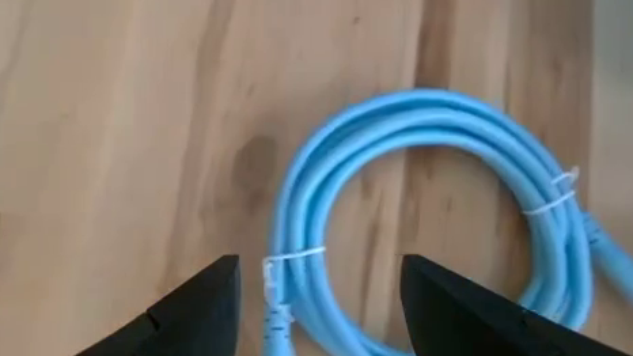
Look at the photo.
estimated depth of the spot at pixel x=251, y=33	20.1 centimeters
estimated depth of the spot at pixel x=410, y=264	10.1 centimeters
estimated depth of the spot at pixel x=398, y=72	20.8 centimeters
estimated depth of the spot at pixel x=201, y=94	19.1 centimeters
